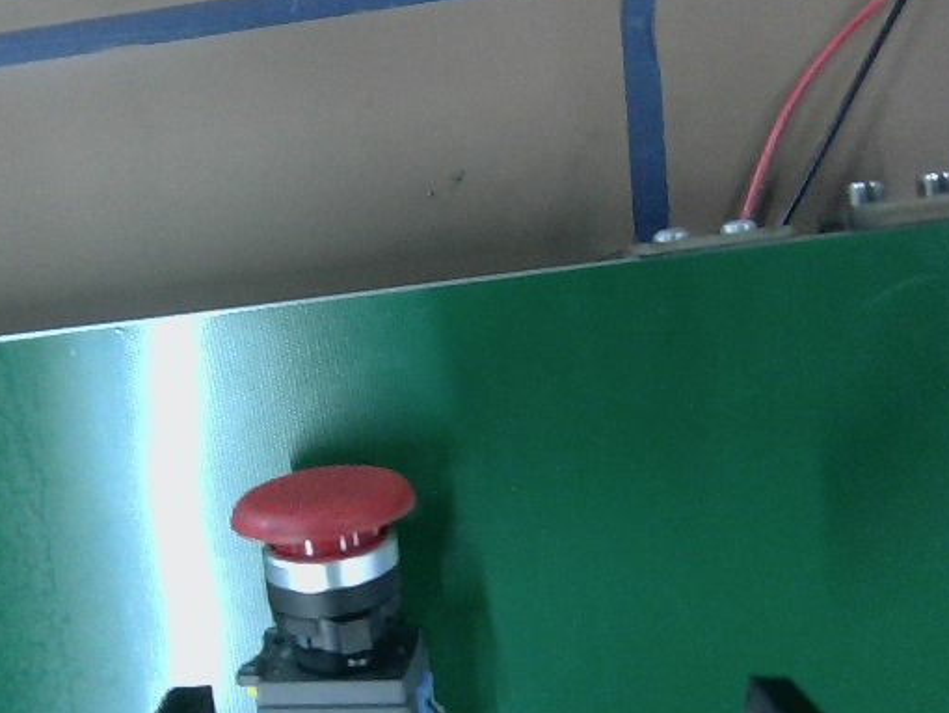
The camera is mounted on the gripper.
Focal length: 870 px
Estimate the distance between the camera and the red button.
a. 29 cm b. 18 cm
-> b.
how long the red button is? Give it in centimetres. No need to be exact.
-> 4 cm
